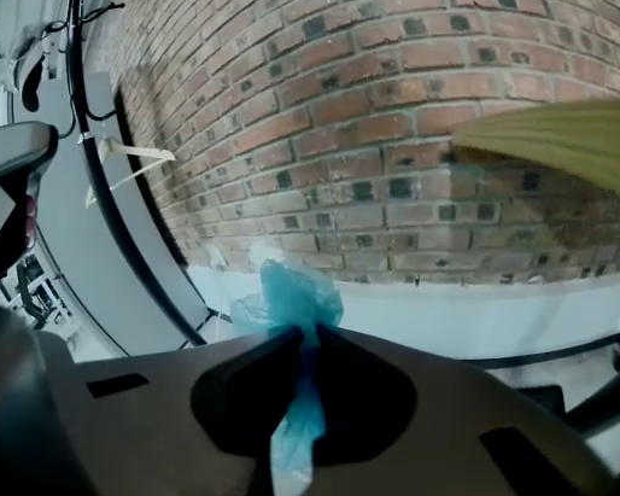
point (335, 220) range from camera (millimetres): 425
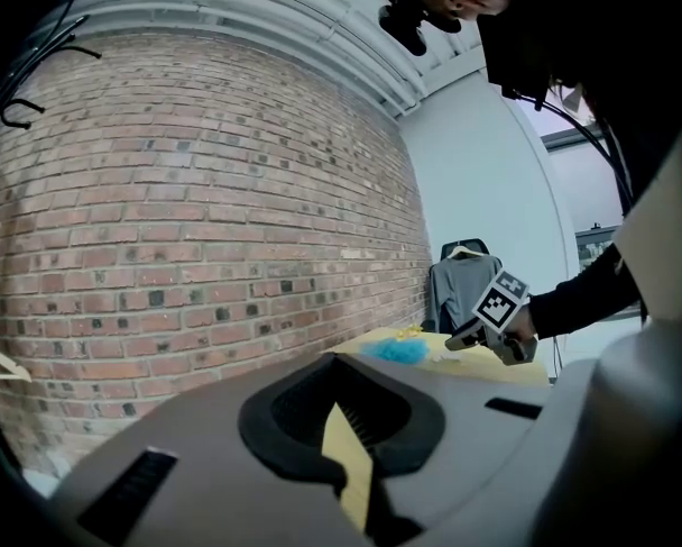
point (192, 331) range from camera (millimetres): 340
